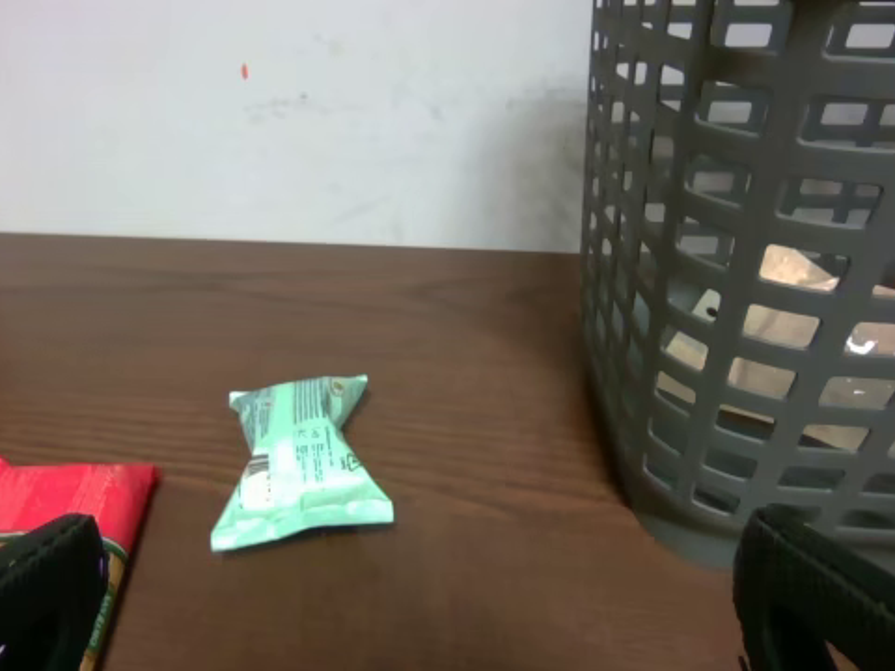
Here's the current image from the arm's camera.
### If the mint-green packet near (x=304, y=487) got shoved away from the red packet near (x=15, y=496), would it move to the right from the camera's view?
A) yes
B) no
A)

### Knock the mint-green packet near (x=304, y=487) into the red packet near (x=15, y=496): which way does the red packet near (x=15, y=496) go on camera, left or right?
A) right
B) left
B)

